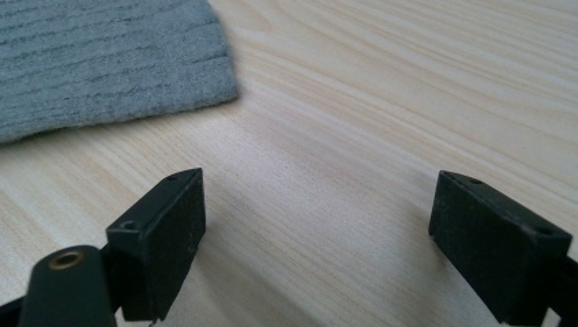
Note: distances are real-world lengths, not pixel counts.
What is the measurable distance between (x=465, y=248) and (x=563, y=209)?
0.064 m

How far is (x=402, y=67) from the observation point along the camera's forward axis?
14.2cm

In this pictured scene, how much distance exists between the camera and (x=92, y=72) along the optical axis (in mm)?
129

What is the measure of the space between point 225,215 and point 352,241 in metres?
0.046

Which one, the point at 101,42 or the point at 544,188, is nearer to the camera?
the point at 544,188

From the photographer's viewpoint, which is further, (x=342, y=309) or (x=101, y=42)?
(x=101, y=42)

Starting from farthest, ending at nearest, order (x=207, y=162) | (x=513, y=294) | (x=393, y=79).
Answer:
(x=393, y=79), (x=207, y=162), (x=513, y=294)

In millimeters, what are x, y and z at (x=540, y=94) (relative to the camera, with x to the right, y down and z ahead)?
(115, -32, 133)

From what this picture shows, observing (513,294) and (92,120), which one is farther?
(92,120)

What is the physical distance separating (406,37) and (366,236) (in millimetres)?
109

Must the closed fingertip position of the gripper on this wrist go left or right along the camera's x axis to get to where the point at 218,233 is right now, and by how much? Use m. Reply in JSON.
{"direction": "left", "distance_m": 0.033}

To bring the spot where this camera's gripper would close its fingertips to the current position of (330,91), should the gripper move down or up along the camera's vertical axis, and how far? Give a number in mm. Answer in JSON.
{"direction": "up", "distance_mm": 41}

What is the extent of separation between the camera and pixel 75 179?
0.371 ft

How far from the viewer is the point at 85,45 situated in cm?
13.6

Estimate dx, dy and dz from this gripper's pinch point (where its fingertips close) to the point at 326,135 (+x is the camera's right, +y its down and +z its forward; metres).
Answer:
(0.007, -0.020, 0.011)

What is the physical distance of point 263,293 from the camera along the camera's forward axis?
0.094m

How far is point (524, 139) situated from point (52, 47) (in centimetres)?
21.2

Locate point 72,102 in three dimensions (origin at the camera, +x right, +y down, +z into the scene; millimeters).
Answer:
(-89, -25, 121)

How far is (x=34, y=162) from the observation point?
11.7 cm

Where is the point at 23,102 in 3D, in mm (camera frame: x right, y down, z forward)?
(-108, -25, 120)

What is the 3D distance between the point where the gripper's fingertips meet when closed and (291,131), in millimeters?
26

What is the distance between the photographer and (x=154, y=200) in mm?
70

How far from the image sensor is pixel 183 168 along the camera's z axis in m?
0.116

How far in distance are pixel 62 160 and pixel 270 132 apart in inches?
3.31

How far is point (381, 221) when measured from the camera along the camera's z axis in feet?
0.346

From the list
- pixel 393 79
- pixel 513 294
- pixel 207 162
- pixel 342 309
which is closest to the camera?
pixel 513 294

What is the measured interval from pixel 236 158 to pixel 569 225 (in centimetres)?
12.3
